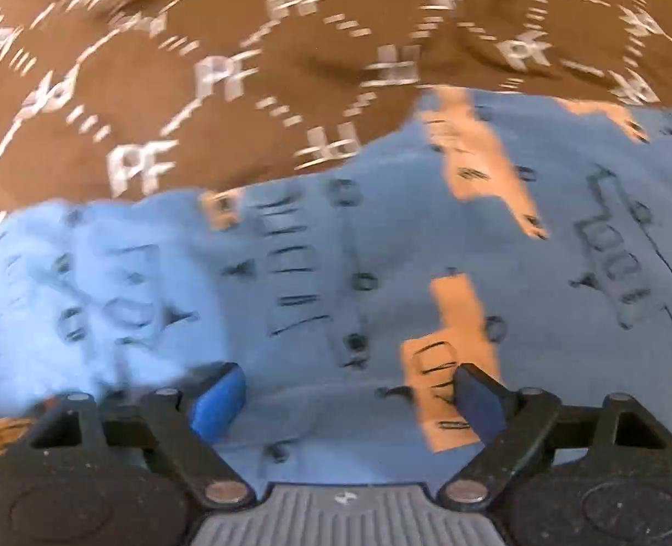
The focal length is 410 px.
Relative to the camera, pixel (55, 515) sits at a depth of 1.7 inches.
The camera is separated from pixel (591, 138) by 6.2 inches.
The camera is separated from pixel (111, 166) by 6.3 inches.
The estimated depth of pixel (457, 333) from the camera is 5.5 inches.
In the real scene, pixel (591, 138) and pixel (292, 150) are separated by 5.8 inches, point to point.
